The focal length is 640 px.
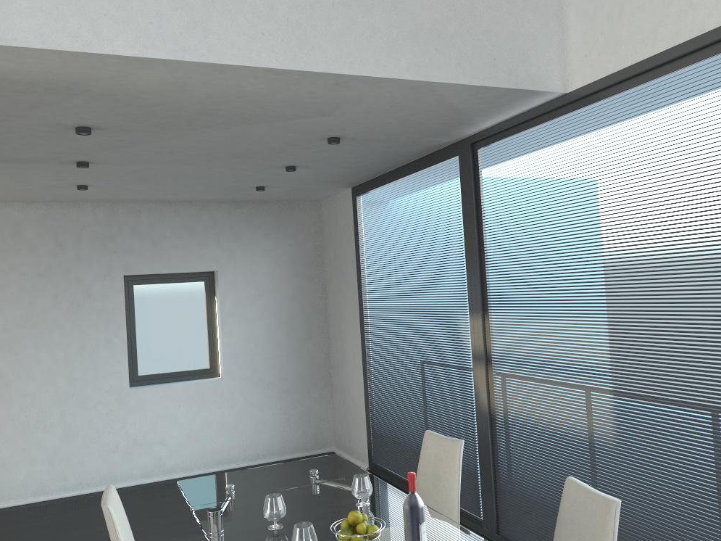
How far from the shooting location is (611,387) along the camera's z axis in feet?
10.6

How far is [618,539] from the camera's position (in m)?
3.25

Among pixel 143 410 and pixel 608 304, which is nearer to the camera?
pixel 608 304

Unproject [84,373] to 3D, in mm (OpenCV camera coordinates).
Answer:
(-2570, 961, 5991)

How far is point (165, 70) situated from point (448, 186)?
2.38 metres

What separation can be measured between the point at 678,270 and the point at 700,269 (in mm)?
111

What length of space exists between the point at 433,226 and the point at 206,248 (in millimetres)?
2691

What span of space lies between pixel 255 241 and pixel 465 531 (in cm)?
463

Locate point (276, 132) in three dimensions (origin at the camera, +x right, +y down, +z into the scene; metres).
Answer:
(-0.51, -0.84, 3.90)

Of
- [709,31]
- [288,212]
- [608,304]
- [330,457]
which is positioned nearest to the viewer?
[709,31]

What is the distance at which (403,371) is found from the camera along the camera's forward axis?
17.5ft

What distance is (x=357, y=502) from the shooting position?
2960 mm

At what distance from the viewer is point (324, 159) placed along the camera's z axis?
4.81 meters

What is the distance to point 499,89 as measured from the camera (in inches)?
130

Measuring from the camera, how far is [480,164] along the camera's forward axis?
4.26m

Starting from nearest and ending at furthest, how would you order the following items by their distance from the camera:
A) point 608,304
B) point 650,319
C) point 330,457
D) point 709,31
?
point 709,31 → point 650,319 → point 608,304 → point 330,457

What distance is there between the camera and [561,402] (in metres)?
3.59

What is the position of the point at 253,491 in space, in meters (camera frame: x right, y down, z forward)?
(-0.54, 1.11, 3.24)

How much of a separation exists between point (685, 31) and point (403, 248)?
111 inches

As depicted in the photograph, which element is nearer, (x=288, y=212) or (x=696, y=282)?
(x=696, y=282)

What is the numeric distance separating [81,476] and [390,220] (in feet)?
12.1

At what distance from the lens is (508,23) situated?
331 cm
